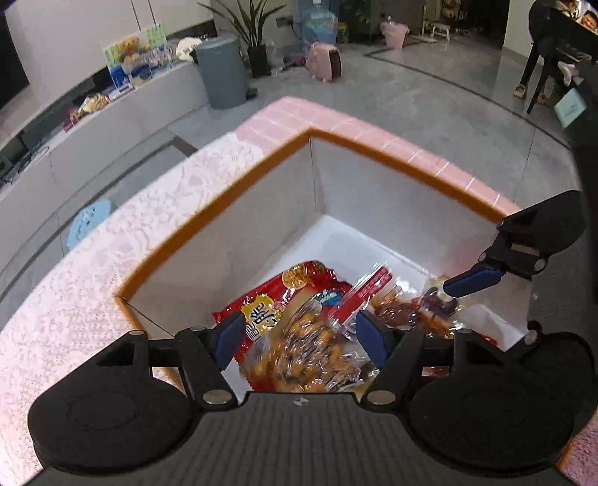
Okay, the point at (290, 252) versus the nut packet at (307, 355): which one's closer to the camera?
Should be the nut packet at (307, 355).
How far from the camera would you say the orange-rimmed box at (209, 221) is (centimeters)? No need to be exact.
Depth: 20cm.
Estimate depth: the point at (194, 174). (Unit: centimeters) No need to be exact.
About 39cm from the camera.
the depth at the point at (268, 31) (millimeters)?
Maybe 1587mm.
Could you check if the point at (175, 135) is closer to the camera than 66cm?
no
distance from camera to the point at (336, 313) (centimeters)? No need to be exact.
It's roughly 22cm from the lens.
